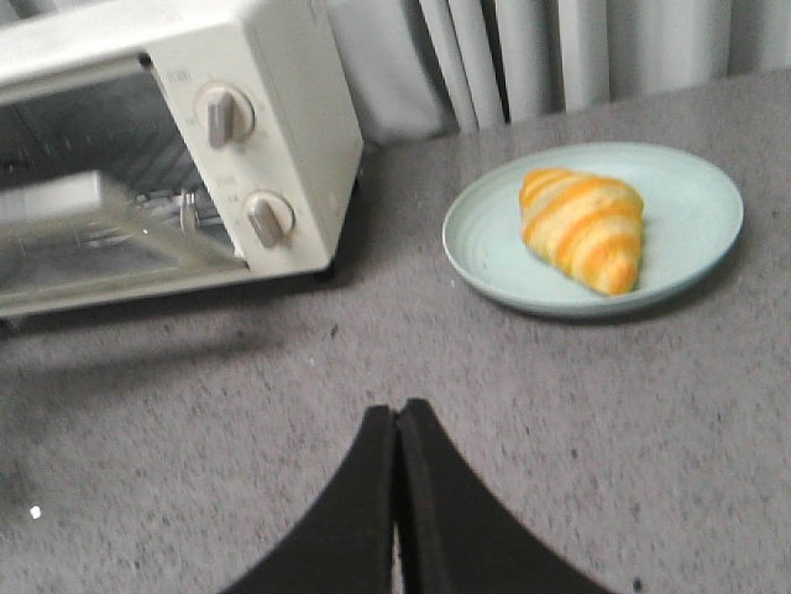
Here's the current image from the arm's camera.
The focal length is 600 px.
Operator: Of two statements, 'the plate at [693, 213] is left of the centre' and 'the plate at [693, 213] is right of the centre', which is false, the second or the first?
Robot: the first
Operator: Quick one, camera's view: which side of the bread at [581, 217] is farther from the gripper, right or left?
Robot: right
